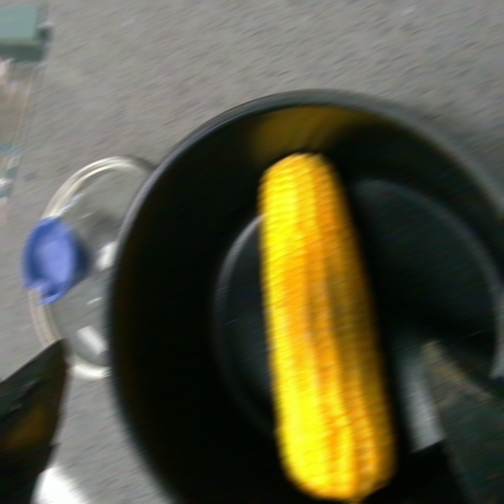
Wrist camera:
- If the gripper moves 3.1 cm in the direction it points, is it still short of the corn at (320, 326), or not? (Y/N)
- Y
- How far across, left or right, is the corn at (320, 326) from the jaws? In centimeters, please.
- 4.4 cm to the right
